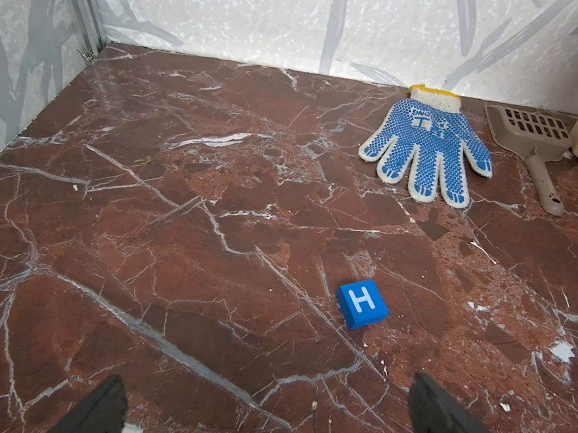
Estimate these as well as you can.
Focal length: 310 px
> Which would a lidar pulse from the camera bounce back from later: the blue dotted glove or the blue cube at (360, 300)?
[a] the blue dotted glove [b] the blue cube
a
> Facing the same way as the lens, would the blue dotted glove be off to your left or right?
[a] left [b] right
b
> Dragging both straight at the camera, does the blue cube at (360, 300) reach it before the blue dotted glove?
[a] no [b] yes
b
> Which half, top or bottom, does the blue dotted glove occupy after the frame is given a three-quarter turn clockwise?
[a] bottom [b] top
b
